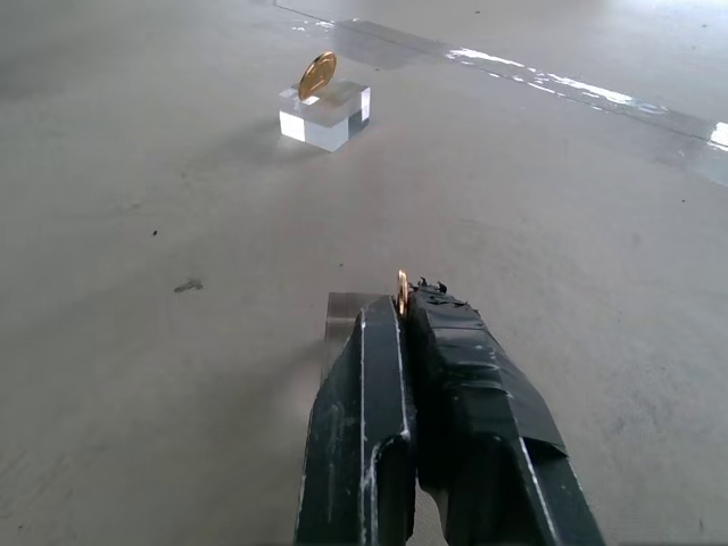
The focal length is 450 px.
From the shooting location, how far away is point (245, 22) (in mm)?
321

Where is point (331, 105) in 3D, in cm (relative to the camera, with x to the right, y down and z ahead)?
(-0.9, -7.5, 20.1)

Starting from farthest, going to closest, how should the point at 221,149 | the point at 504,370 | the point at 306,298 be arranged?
the point at 221,149 → the point at 306,298 → the point at 504,370

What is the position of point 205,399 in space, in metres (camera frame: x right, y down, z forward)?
(-0.038, 0.032, 0.117)

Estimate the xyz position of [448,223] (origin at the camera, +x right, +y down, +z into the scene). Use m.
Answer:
(0.035, -0.019, 0.167)

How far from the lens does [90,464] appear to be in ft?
0.346

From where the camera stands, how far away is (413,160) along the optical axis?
0.198 metres

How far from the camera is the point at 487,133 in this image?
0.699 feet

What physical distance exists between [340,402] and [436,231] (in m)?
0.109

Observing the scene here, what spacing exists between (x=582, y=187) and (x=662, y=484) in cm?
11.9

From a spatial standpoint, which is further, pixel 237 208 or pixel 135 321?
pixel 237 208

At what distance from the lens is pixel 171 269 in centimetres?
15.4

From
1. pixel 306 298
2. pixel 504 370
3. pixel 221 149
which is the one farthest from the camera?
pixel 221 149

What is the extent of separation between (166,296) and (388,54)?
212 millimetres

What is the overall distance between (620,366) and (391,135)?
0.454 ft

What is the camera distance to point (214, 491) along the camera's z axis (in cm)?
9.9

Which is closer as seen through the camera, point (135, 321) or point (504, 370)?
point (504, 370)

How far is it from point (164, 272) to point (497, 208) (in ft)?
0.403

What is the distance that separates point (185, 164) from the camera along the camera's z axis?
0.200 meters

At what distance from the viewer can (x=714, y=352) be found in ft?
0.420

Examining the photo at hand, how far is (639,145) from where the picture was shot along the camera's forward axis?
205 mm

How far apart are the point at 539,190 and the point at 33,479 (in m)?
0.186

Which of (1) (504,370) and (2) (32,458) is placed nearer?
(1) (504,370)
